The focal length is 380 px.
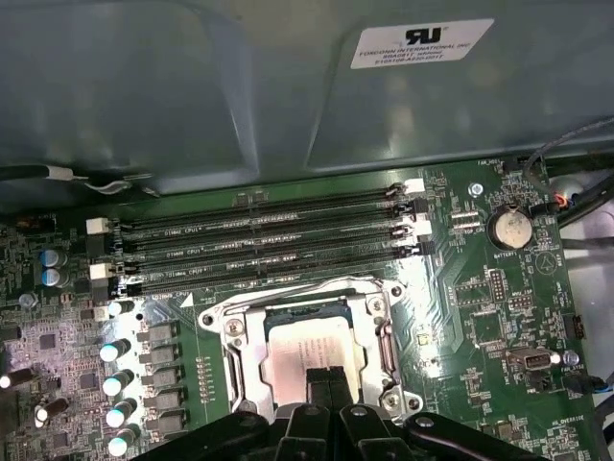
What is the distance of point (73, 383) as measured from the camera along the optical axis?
17.6 cm

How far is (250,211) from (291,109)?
81 mm

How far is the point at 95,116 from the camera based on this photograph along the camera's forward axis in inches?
4.19

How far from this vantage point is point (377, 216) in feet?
0.635

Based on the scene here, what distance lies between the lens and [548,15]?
85mm

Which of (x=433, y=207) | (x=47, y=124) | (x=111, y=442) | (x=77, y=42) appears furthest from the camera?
(x=433, y=207)

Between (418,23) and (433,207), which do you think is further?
(433,207)

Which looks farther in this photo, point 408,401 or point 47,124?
point 408,401

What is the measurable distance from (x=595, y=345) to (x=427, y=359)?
0.105m

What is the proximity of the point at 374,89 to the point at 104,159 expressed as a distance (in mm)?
101

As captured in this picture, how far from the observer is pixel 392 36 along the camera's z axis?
84 mm

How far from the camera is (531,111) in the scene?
0.473 feet

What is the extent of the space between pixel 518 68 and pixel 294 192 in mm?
111

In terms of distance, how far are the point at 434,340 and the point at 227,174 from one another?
13.2cm

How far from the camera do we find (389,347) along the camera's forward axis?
0.603 ft

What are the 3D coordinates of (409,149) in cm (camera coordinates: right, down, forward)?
(4.8, -3.9, 17.5)

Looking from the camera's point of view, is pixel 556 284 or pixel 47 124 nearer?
pixel 47 124

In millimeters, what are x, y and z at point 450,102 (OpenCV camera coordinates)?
(48, -44, 126)

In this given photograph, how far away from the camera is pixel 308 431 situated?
9.8cm

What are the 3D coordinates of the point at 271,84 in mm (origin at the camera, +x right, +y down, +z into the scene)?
(-9, -39, 100)

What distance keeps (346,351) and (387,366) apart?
22 millimetres

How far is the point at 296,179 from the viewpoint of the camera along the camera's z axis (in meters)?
0.194

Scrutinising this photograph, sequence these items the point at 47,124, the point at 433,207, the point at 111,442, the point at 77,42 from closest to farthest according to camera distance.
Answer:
the point at 77,42 < the point at 47,124 < the point at 111,442 < the point at 433,207
